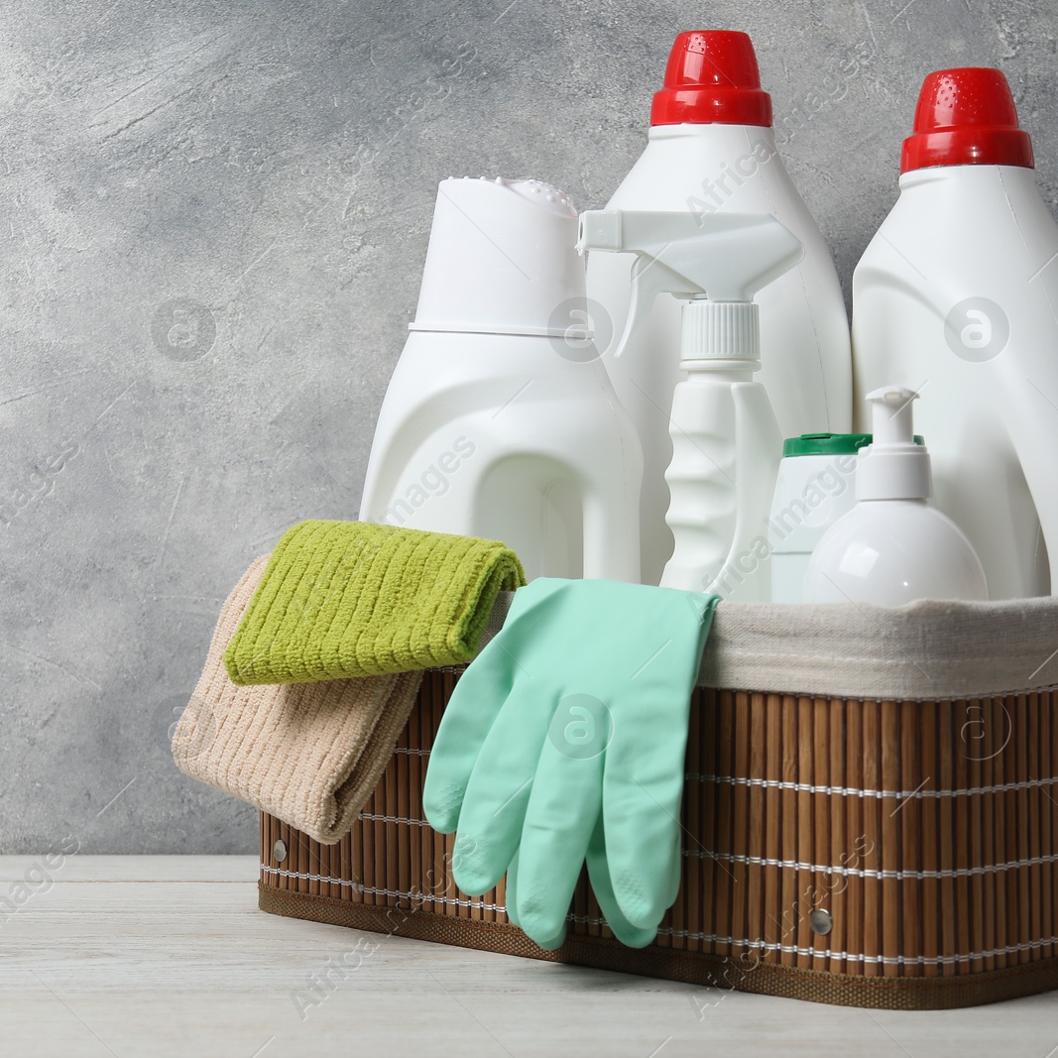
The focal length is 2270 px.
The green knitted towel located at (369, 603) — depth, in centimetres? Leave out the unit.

114.9

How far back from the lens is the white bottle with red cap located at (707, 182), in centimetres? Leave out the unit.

127.3

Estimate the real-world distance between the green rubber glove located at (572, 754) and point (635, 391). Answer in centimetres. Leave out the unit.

28.9

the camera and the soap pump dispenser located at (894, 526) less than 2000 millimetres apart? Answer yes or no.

Yes

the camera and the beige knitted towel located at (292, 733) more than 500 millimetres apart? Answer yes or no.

Yes

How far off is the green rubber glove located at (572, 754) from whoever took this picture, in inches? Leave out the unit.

42.4

